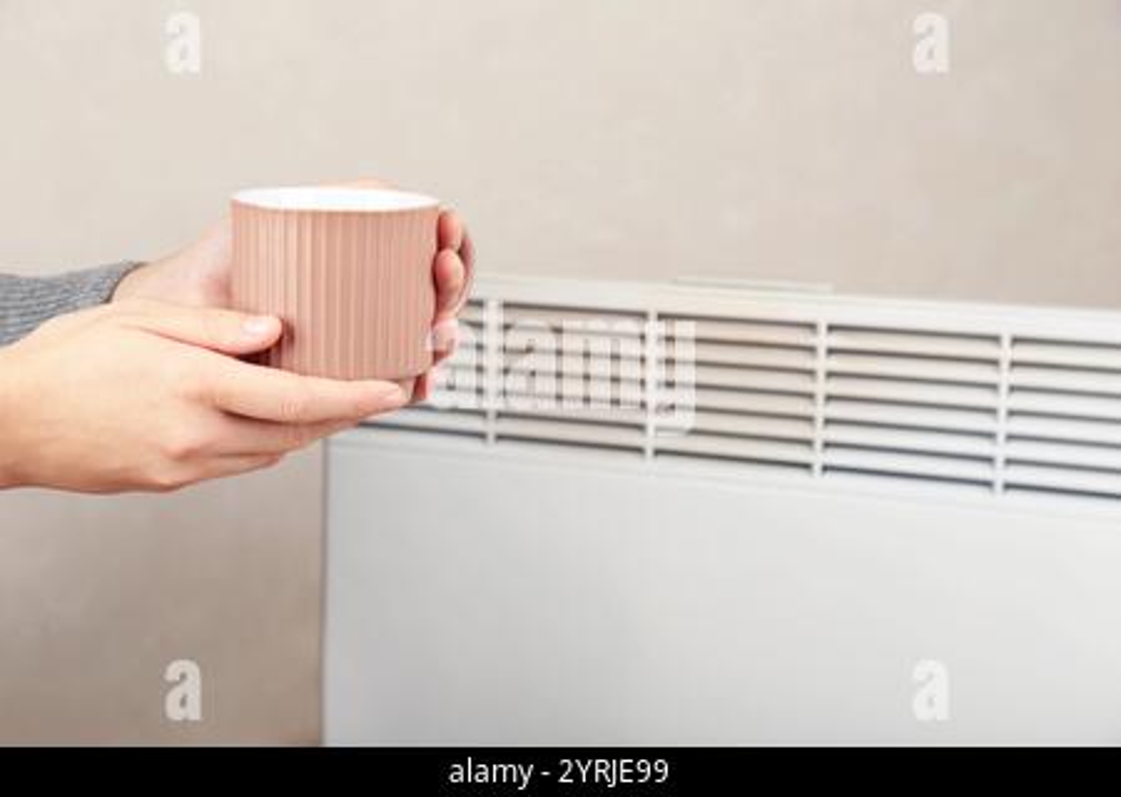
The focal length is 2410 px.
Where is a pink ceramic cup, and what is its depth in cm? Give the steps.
Location: (340, 277)
Edges: (232, 200), (432, 352)
Span in pixels = √((432 − 232)² + (352 − 200)²) = 251 px
Actual span ≈ 9.9 cm
Distance from the camera = focal length × actual span / span in pixels = 2410 × 9.9 / 251 = 95.1 cm
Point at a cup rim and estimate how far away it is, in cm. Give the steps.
Location: (335, 200)
Edges: (232, 198), (439, 202)
Span in pixels = √((439 − 232)² + (202 − 198)²) = 207 px
Actual span ≈ 8.8 cm
Distance from the camera = focal length × actual span / span in pixels = 2410 × 8.8 / 207 = 102.5 cm
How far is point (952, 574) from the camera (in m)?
1.15
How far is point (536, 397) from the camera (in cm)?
121.2
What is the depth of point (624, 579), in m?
1.20
